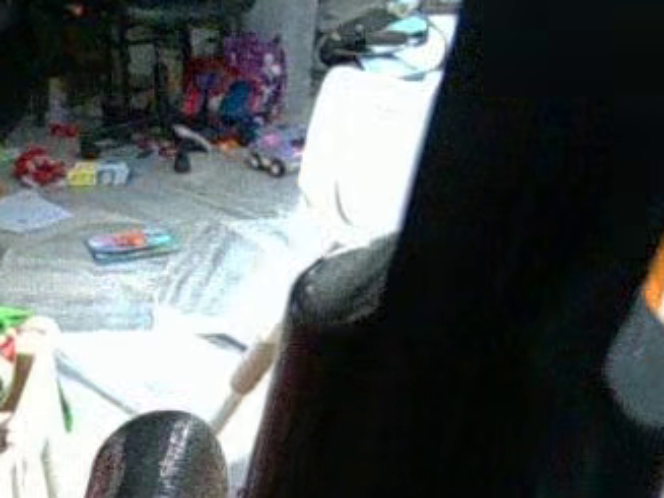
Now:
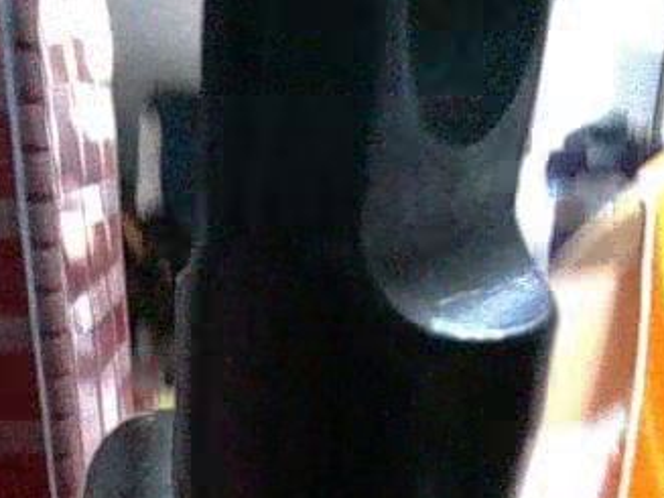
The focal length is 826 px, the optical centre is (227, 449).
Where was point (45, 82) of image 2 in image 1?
out of view
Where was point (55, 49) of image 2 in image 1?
out of view
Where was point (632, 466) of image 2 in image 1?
hidden
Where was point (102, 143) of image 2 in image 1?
out of view
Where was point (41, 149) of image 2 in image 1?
out of view
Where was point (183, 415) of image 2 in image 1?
on the gripper
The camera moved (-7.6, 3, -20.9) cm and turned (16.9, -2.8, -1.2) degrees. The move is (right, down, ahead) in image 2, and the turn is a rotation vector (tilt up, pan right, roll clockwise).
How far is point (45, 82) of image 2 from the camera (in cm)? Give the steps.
Same point in image 1: out of view, so can't triangulate
Depth by eye ~ 32.8 cm
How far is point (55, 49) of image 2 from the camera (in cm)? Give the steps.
Same point in image 1: out of view, so can't triangulate
Depth by eye ~ 33.2 cm
